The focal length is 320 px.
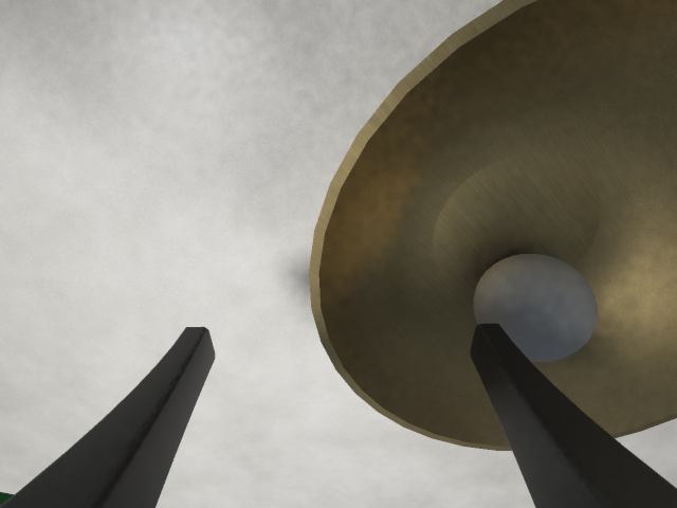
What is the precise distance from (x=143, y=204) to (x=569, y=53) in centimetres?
15.5

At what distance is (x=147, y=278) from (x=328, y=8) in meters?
0.133

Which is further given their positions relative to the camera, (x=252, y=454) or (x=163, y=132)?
(x=252, y=454)

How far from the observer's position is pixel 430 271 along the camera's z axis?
14.0 centimetres

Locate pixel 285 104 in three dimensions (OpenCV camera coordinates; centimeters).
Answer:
(-1.9, -5.3, 11.5)

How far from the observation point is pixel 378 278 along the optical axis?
130mm

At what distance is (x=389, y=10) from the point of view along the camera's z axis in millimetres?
102

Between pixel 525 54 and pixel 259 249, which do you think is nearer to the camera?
pixel 525 54

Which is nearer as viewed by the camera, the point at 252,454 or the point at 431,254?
the point at 431,254

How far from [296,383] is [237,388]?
0.035 meters

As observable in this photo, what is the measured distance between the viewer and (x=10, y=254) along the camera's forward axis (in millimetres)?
148

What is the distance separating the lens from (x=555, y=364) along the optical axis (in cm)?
14.4

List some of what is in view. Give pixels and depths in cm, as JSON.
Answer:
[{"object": "ball", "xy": [537, 305], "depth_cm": 10.5}, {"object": "bowl", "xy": [497, 183], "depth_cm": 12.2}]

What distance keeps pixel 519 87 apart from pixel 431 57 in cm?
4.5

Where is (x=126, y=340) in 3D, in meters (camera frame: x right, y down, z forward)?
(-0.111, 0.045, 0.171)

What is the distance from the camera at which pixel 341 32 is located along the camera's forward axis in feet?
0.343

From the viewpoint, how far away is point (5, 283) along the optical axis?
15.6 centimetres

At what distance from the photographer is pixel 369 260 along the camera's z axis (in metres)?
0.124
